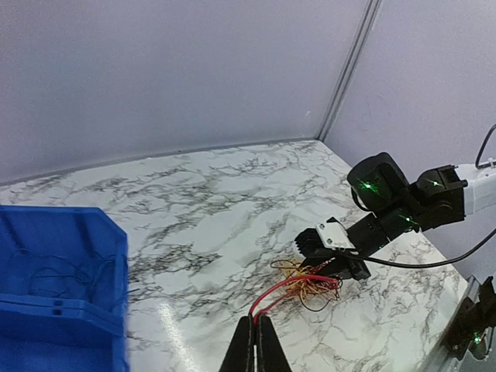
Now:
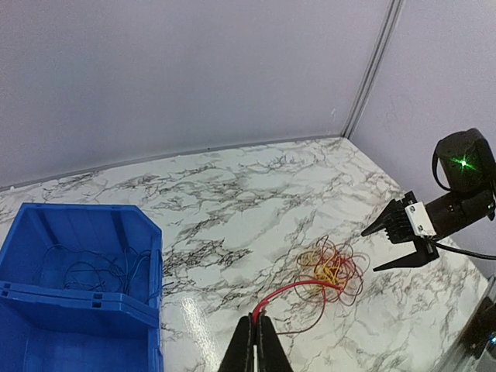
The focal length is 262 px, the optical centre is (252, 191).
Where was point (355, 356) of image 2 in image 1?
[332, 363]
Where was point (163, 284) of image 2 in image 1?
[129, 290]
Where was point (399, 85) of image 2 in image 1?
[374, 87]
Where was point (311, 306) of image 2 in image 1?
[285, 312]
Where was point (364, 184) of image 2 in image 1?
[339, 186]
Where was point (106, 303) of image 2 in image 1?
[67, 310]
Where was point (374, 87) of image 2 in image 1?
[349, 89]
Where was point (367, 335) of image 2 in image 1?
[345, 341]
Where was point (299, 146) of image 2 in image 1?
[272, 148]
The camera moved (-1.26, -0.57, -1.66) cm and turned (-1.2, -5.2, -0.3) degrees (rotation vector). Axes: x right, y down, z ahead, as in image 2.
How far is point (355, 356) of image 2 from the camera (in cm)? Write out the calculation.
Match in image 1: (332, 363)
Lens distortion: too large to triangulate
Estimated depth: about 34.1 cm
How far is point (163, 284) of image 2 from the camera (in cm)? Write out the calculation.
Match in image 1: (129, 290)
Lens distortion: too large to triangulate
Estimated depth: about 39.0 cm
